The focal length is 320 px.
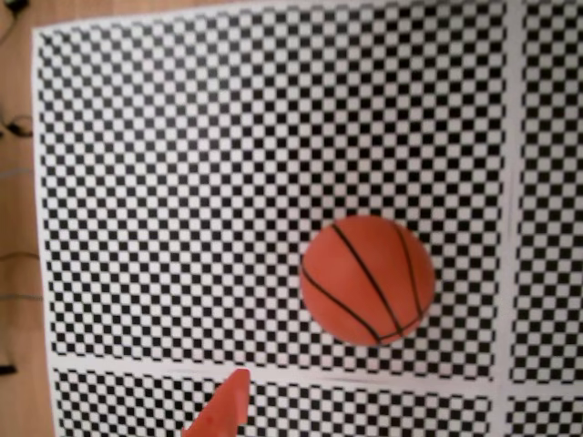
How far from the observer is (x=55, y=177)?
19.0 centimetres

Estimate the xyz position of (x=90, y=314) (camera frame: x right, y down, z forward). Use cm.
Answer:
(-12.5, 5.8, 19.9)

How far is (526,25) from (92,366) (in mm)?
320

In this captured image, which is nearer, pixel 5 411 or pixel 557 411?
pixel 557 411

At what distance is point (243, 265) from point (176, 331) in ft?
0.199

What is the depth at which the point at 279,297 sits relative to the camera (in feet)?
0.617

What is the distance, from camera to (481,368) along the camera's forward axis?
7.17 inches

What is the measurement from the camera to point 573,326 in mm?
177

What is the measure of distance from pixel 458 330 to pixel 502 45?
155 millimetres

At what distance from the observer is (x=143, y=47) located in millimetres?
176

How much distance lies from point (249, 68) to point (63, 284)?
0.173 meters

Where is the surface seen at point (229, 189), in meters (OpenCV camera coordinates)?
(-0.035, -0.019, 0.182)

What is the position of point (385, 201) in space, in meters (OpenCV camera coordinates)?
(0.054, -0.012, 0.176)

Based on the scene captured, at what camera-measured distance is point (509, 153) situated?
16.8cm

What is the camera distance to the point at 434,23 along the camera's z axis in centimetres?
16.5

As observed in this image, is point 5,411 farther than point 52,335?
Yes

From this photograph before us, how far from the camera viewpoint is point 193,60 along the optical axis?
0.174m

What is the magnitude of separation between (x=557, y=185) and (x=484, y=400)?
0.128 m

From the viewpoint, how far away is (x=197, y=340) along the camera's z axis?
196 mm

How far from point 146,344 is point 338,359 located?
0.390 feet

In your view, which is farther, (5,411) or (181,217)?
(5,411)
